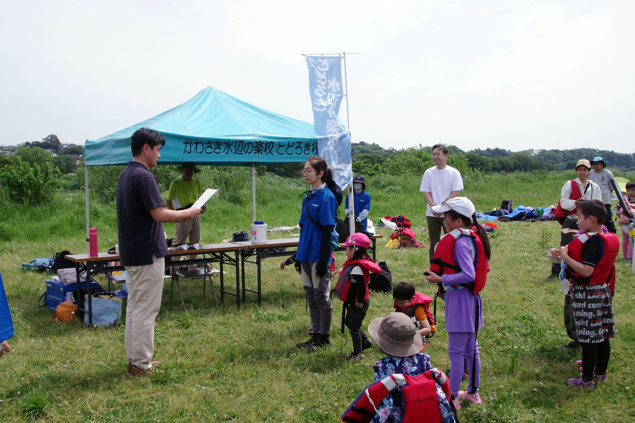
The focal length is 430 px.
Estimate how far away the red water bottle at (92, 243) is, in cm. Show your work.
Endpoints: (92, 227), (93, 256)
Real span ≈ 32.4 cm
Apparent span = √((93 - 92)² + (256 - 227)²) = 29 px
Distance from the camera = focal length · real span / apparent span = 430 · 32.4 / 29 = 480.4 cm
